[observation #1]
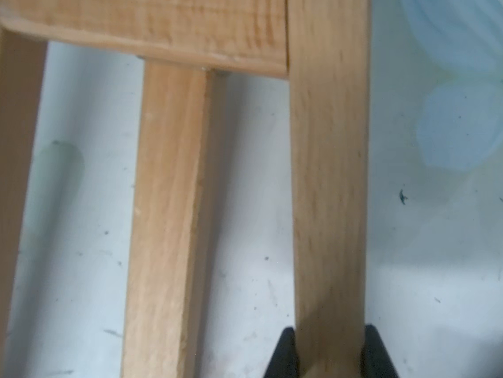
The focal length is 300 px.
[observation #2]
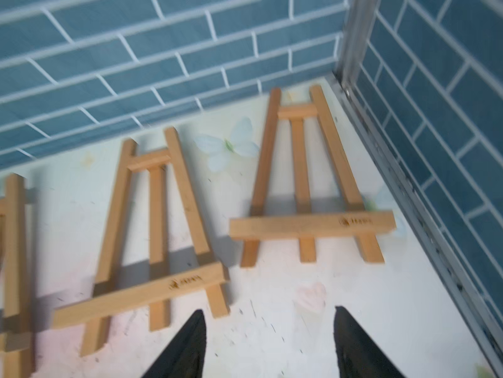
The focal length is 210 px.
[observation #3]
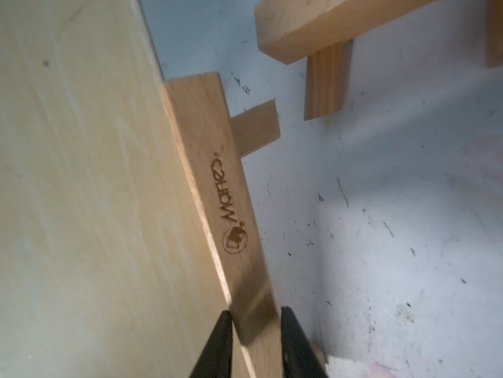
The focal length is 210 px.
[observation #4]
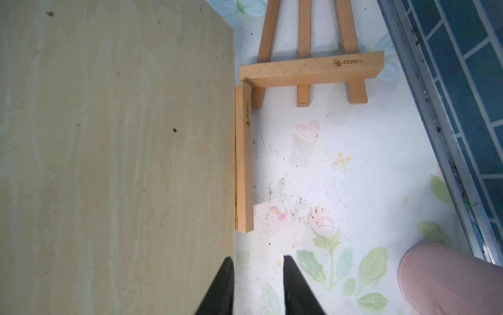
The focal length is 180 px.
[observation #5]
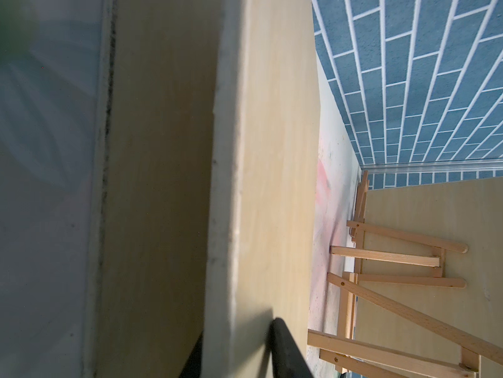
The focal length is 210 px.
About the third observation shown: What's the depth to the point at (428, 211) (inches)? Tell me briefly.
4.3 inches, roughly.

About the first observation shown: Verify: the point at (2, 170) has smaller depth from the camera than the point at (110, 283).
yes

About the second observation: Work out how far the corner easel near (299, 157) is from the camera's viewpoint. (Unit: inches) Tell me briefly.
13.0 inches from the camera.

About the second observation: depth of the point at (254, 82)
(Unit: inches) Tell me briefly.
It's 16.2 inches away.

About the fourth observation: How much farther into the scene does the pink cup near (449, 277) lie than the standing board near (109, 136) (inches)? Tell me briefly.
It's 1.9 inches deeper.

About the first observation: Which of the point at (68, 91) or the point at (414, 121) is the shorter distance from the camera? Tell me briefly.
The point at (414, 121) is the nearer one.

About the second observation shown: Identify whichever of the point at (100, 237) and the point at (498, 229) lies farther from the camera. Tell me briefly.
The point at (100, 237), I'd say.

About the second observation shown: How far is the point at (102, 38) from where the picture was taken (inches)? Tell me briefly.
Its depth is about 12.4 inches.

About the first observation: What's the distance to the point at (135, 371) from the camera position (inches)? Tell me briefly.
Looks like 4.5 inches.

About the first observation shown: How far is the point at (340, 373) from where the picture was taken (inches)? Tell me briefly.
Estimated at 2.9 inches.

